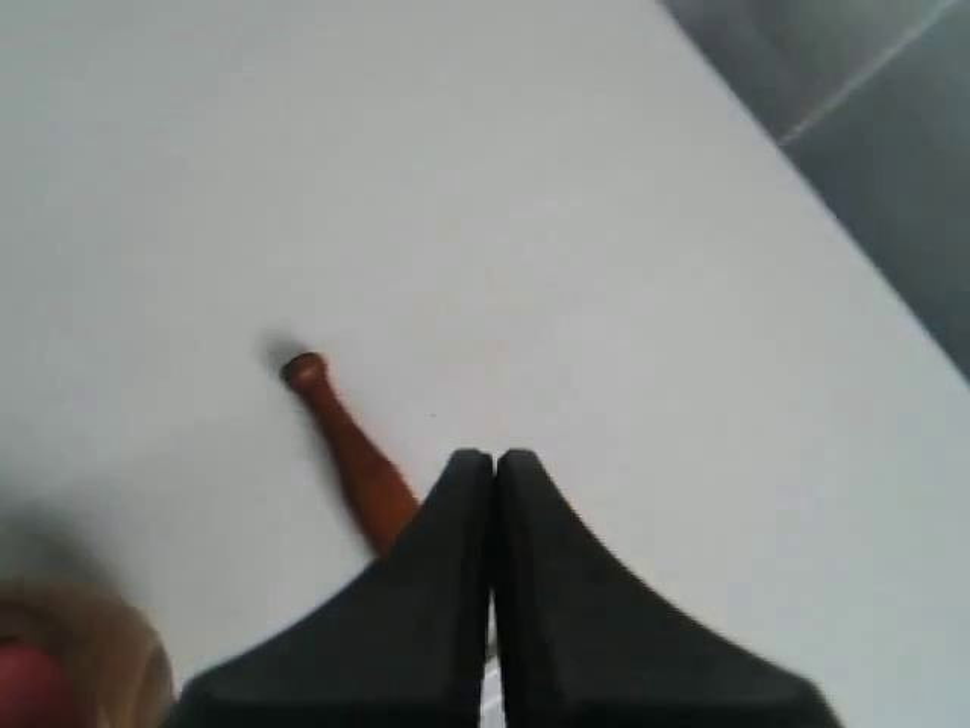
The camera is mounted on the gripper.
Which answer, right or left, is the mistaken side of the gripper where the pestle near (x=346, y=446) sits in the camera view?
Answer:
right
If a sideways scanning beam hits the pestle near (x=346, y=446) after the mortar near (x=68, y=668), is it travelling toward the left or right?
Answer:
right
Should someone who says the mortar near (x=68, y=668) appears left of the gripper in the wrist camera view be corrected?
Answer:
no
